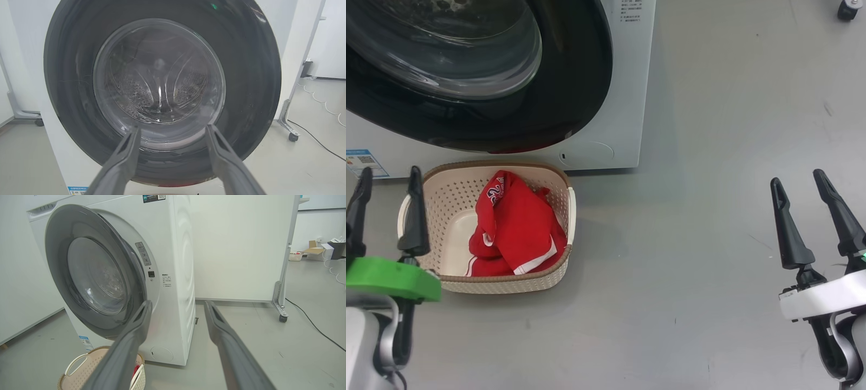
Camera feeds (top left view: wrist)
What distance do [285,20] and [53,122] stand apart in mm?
570

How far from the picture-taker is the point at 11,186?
0.509m

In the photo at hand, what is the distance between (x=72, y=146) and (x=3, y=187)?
371 mm

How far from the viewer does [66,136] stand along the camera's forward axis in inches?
15.91

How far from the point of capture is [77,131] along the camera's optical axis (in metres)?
0.357

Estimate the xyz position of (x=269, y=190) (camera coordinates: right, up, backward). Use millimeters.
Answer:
(425, -405, -680)

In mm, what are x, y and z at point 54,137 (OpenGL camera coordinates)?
(-301, -100, -400)

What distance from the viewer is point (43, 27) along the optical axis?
30.5cm

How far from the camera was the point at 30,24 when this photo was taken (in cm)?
30.1

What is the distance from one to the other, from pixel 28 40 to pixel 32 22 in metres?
0.036

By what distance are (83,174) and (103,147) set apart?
0.168 m

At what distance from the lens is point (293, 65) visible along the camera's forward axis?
0.923 metres

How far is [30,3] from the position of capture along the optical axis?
288mm

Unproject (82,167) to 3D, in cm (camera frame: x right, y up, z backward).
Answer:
(-26.0, -20.1, -44.7)

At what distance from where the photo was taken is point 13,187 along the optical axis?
1.667 ft

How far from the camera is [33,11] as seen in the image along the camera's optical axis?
293 millimetres
